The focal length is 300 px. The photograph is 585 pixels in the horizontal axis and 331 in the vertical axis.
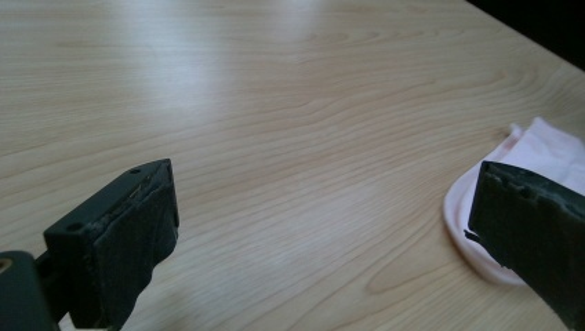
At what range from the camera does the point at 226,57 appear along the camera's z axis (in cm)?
23.8

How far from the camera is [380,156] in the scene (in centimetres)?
20.5

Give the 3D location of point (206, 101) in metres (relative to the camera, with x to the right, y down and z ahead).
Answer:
(-0.057, -0.043, 0.198)

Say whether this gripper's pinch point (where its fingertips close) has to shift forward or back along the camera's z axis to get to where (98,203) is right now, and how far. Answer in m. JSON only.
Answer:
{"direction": "back", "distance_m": 0.050}

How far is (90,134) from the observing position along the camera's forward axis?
159 mm

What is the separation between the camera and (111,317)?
6.2cm

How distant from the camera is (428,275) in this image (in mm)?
154

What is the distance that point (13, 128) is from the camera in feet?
0.489

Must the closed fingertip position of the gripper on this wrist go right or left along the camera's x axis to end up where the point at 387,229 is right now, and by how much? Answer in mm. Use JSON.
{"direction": "right", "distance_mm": 43}

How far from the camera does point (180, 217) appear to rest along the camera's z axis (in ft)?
0.462

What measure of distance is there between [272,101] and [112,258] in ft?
0.554

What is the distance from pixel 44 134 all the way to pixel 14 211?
4.6cm

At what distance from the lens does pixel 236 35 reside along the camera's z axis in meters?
0.264

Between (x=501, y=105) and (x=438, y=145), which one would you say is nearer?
(x=438, y=145)

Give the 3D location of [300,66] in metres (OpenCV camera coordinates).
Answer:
(0.006, -0.085, 0.256)

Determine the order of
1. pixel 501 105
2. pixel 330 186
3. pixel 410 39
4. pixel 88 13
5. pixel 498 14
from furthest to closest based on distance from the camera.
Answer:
pixel 498 14, pixel 410 39, pixel 501 105, pixel 88 13, pixel 330 186

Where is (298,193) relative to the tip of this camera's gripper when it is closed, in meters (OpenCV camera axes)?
(-0.006, 0.008, 0.054)

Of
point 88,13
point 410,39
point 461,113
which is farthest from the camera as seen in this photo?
point 410,39

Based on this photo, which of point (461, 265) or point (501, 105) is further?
point (501, 105)

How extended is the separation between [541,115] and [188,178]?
0.361 m

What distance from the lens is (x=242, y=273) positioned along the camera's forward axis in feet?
0.430

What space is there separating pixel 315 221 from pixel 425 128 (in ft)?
0.459

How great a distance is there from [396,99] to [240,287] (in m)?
0.205

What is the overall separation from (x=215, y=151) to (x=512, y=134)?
24.4cm

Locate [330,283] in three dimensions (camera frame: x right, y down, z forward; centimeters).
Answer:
(1.7, 5.5, 13.8)

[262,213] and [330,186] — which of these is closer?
[262,213]

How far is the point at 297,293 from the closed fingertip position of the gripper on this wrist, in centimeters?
5.3
